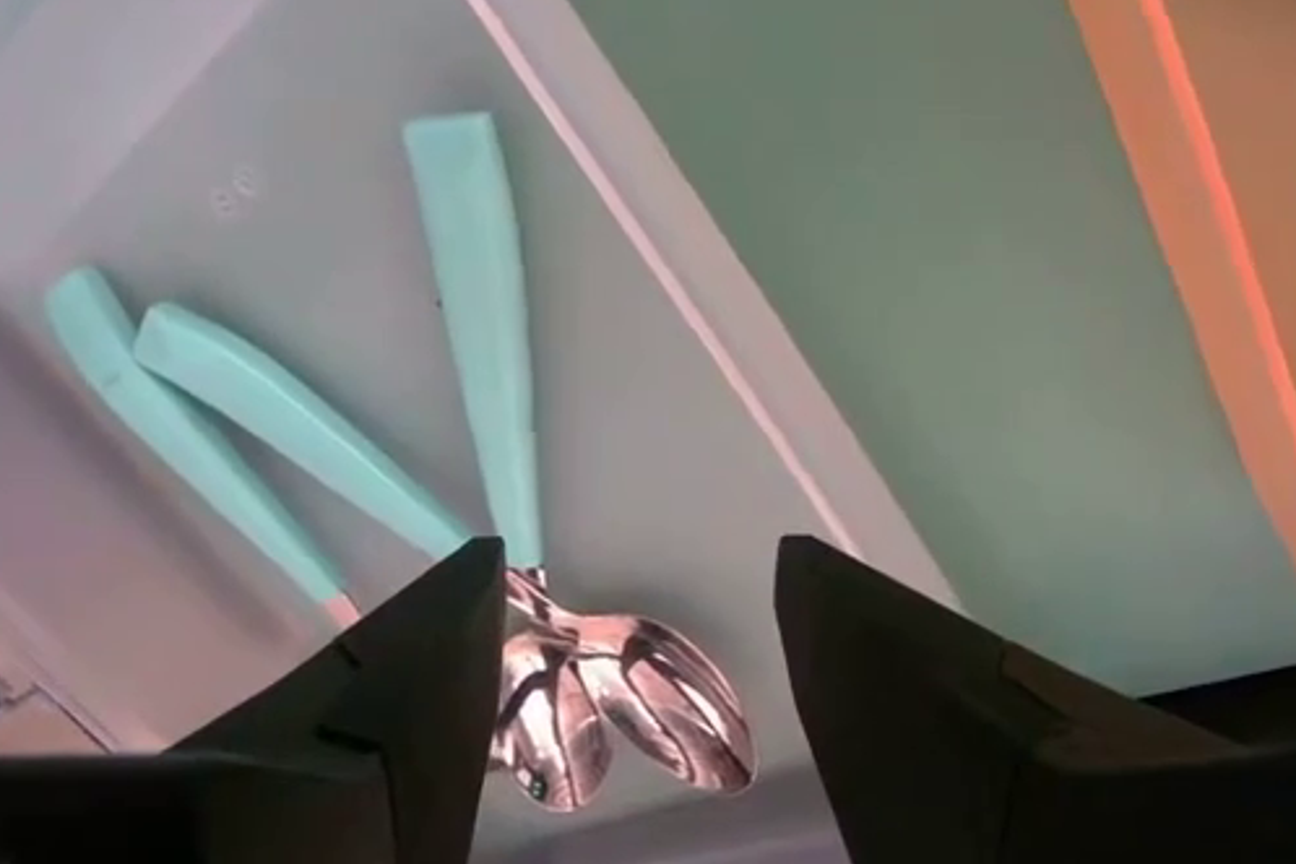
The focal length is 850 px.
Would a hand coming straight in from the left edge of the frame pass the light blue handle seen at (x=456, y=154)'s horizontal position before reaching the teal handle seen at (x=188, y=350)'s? no
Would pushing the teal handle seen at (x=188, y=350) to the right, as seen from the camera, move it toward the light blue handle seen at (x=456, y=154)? yes
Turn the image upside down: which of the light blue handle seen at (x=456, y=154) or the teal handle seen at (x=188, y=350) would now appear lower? the light blue handle
